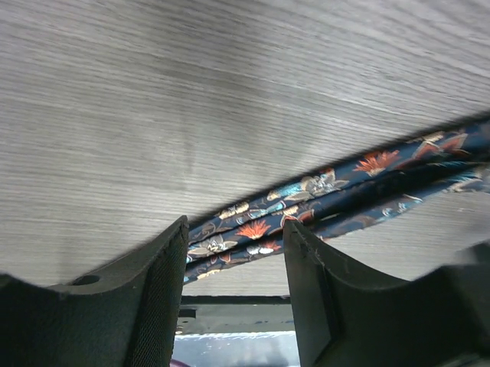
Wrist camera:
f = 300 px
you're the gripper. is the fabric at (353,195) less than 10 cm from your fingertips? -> Yes.
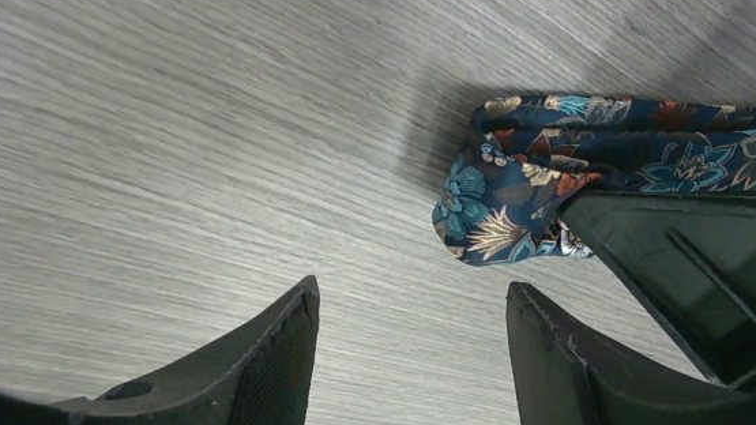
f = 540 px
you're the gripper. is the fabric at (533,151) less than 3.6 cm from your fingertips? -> No.
